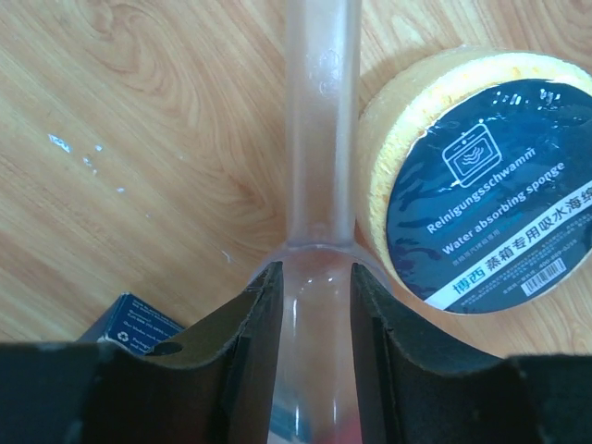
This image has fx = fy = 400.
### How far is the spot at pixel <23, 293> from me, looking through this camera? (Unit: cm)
18.2 cm

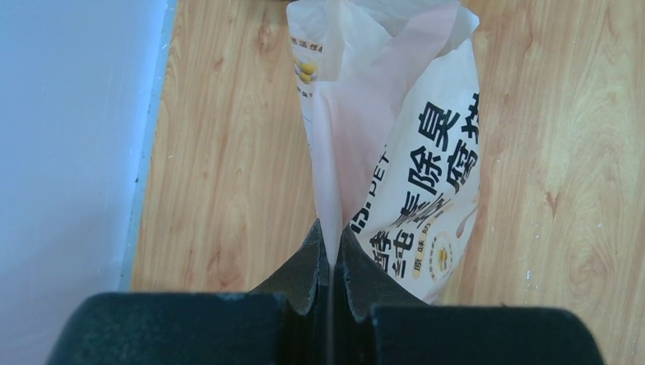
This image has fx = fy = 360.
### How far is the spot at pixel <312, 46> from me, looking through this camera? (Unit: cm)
17.0 cm

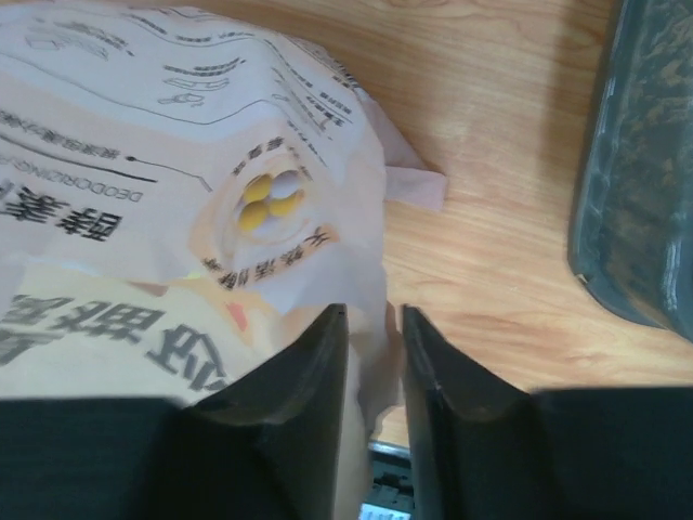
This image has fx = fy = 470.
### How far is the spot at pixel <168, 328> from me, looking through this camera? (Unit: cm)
14.3 cm

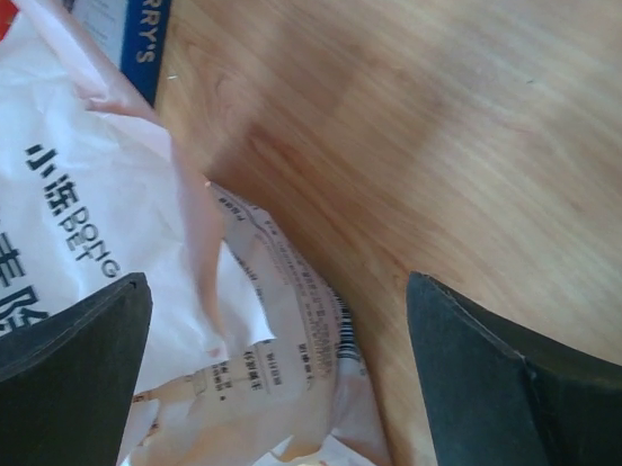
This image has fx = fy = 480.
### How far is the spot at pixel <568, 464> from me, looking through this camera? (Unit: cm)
6.8 cm

